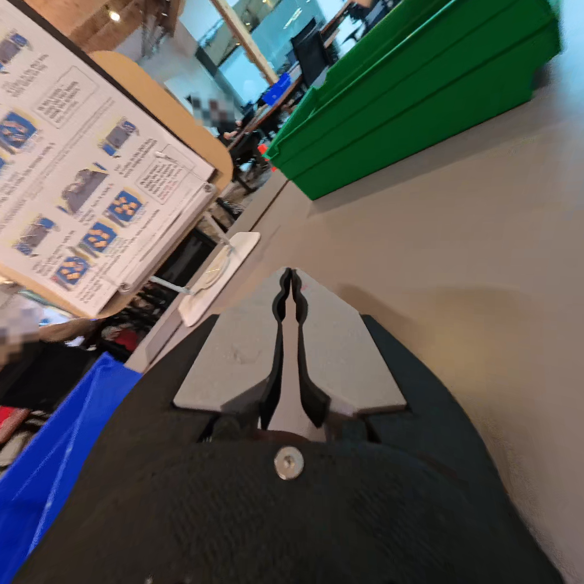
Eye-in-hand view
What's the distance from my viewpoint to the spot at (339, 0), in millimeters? 4931 mm or so.
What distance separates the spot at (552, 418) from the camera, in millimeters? Close to 102 mm.
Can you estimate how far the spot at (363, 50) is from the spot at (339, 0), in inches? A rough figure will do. It's about 283 in.
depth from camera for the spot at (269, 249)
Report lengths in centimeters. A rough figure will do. It's 41 cm away.
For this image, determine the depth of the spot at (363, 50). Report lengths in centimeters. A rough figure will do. It's 37 cm away.
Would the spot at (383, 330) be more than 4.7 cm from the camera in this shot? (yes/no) yes
